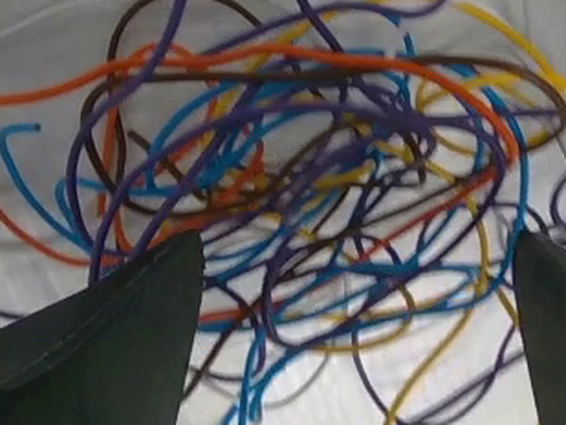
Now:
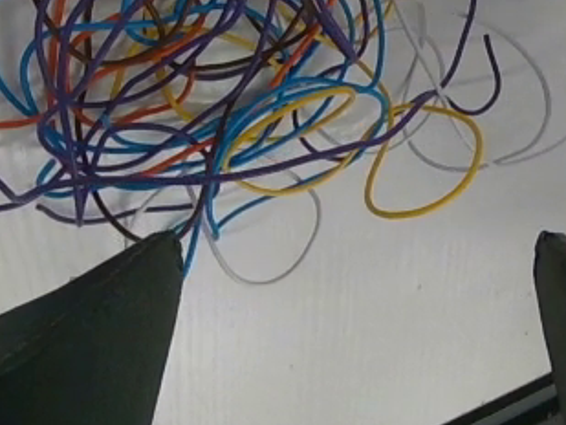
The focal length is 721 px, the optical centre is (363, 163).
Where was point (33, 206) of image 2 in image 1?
out of view
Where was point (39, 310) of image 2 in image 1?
on the gripper
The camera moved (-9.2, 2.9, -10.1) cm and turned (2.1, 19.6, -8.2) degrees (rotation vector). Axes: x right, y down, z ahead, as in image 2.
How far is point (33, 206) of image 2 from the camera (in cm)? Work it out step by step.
Same point in image 1: out of view, so can't triangulate
Depth by eye: about 21.4 cm
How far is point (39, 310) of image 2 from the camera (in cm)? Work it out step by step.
Same point in image 1: it moves with the camera, so can't triangulate
Depth by eye: about 9.8 cm
